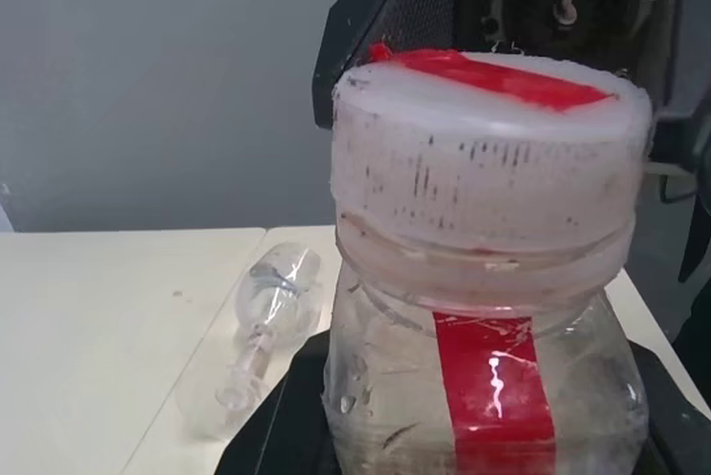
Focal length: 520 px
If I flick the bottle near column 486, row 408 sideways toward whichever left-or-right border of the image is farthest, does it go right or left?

left

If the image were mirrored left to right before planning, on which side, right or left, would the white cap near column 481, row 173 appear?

left

